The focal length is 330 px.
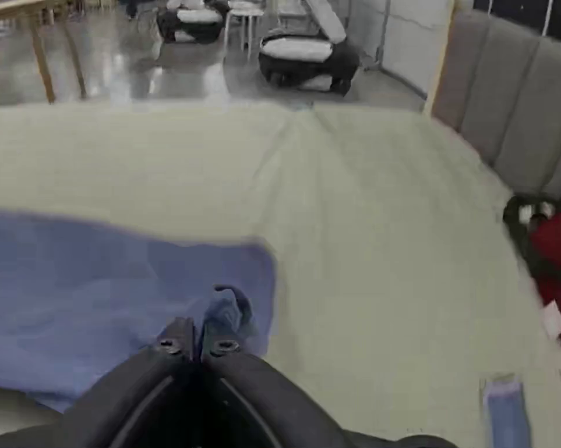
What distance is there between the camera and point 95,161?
0.543m

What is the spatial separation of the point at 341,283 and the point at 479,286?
0.732 ft

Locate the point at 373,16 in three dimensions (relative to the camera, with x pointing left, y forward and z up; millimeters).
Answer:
(-1017, 2774, 1966)

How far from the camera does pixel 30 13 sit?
3.457 feet

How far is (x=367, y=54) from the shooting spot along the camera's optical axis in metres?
3.032

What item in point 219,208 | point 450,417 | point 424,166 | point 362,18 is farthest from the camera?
point 362,18

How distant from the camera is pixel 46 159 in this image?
0.526 meters

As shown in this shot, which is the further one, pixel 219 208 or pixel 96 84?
pixel 96 84

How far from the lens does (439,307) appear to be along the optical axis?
0.409 m

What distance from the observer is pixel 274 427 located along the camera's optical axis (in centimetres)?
6.7

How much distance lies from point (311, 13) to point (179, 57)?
1.384 meters

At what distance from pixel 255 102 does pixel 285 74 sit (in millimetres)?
1460

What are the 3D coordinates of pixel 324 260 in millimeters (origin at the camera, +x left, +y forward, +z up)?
(-59, 447, -50)

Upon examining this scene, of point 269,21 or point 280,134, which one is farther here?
point 269,21

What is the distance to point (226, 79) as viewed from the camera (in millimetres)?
2299

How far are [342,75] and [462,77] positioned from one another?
1.523m

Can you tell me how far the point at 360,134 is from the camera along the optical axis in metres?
0.761

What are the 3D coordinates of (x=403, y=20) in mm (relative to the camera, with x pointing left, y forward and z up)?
(-1158, 2416, 1686)

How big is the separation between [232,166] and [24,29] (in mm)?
6500

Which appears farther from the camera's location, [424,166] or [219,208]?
[424,166]

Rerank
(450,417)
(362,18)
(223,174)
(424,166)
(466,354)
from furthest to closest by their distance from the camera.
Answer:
(362,18) > (424,166) > (223,174) > (466,354) > (450,417)

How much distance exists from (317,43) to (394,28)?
41.84 inches

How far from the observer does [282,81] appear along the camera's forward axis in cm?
216.0
